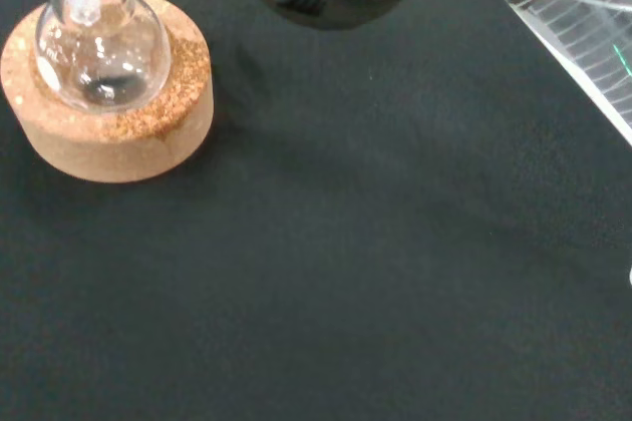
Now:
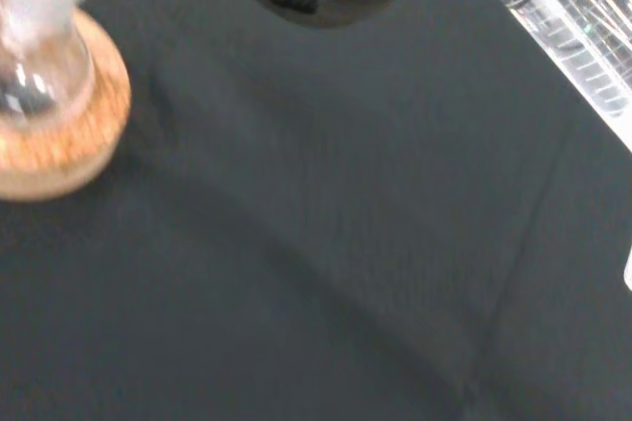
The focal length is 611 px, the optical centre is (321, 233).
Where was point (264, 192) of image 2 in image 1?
[370, 132]
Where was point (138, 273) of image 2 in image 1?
[256, 230]
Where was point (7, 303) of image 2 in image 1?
[139, 276]
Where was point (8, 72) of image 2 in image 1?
[88, 54]
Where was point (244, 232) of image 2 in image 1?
[356, 173]
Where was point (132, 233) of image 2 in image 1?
[244, 194]
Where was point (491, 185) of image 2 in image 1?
out of view
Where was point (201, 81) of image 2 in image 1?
[286, 43]
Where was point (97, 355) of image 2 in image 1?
[230, 312]
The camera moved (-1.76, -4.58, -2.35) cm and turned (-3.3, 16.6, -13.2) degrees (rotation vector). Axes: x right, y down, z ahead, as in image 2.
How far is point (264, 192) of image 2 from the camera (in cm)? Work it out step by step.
Same point in image 1: (370, 132)
Lens distortion: small
Corrected for the turn = (370, 132) rotated by (3.3, -16.6, 13.2) degrees = (219, 87)
Disparity in y = 87 - 192 = -105 px
Pixels from centre = 87 - 233 = -146 px
Depth = (focal length · move down - pixels from centre · move ahead) / disparity = (611 · (-4.58) - (-146) · (-2.35)) / (-105) = (-2798.38 - 343.1) / (-105) = -3141.48 / (-105) = 29.9 cm
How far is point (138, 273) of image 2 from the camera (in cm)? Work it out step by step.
Same point in image 1: (256, 230)
Lens distortion: small
Corrected for the turn = (256, 230) rotated by (3.3, -16.6, 13.2) degrees = (74, 156)
Disparity in y = 156 - 273 = -117 px
Pixels from centre = 156 - 233 = -77 px
Depth = (focal length · move down - pixels from centre · move ahead) / disparity = (611 · (-4.58) - (-77) · (-2.35)) / (-117) = (-2798.38 - 180.95) / (-117) = -2979.33 / (-117) = 25.5 cm
